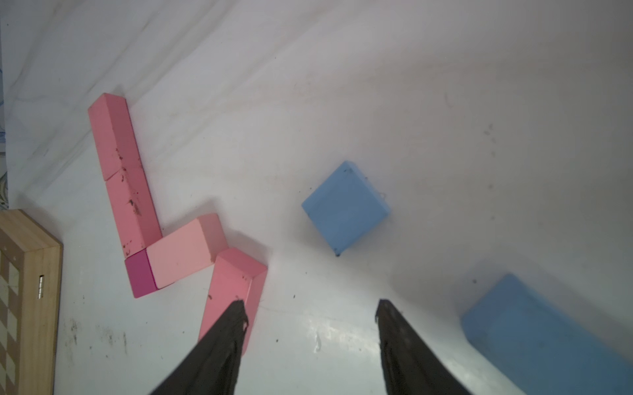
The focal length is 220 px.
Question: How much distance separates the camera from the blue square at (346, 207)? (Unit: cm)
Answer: 10.1cm.

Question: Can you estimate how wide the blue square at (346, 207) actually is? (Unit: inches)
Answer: 1.2in.

